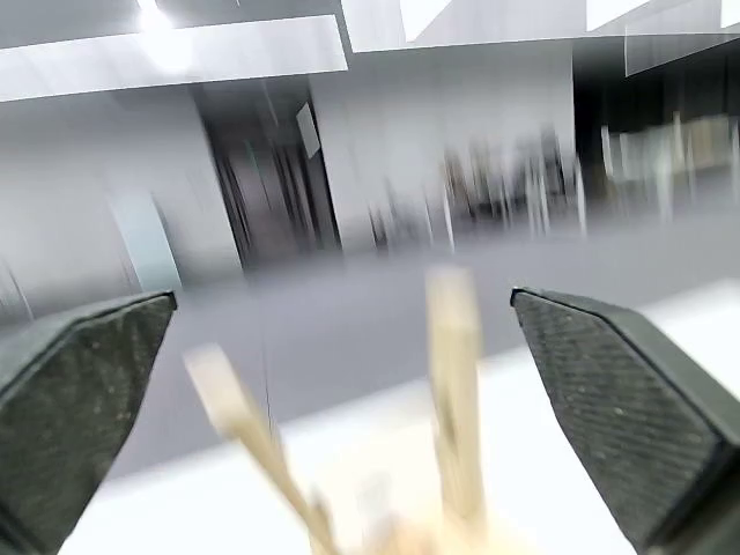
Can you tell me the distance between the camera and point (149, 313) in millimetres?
86

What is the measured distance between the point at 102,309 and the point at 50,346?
0.049 feet

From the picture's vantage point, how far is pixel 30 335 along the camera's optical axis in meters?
0.062

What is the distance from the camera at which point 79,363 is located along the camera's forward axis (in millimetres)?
63

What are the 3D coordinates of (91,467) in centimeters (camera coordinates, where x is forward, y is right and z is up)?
(6.7, -5.2, -3.4)

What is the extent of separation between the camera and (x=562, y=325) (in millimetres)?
76

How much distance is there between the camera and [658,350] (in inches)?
2.28

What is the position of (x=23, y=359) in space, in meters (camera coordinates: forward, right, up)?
(0.056, -0.055, -0.011)

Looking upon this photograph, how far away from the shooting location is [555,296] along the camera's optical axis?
0.082 metres

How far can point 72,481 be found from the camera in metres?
0.061

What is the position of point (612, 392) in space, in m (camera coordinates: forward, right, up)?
(0.063, 0.044, -0.018)

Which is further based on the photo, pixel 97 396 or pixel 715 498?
pixel 97 396

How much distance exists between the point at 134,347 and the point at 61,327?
1.7cm

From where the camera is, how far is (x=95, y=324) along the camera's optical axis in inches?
2.64

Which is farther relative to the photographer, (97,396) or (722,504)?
(97,396)

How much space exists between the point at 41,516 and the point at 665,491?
0.320 ft

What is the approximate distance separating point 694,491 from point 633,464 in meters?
0.011

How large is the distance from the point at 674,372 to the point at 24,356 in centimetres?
10.3

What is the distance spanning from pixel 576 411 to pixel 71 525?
0.098 metres

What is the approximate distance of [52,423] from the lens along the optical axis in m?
0.058
